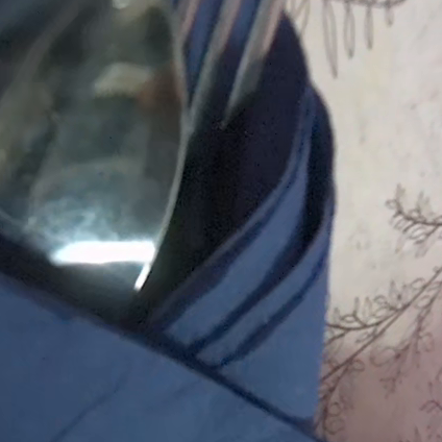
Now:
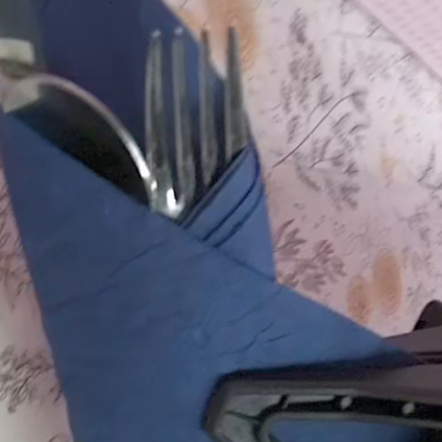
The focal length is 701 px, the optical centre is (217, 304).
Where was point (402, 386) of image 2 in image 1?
moved
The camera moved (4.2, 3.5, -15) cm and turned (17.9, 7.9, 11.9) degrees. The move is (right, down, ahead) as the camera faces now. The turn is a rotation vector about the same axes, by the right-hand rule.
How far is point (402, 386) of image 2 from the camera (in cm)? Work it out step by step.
Same point in image 1: it moved, so can't triangulate
Estimated depth ≈ 17.0 cm
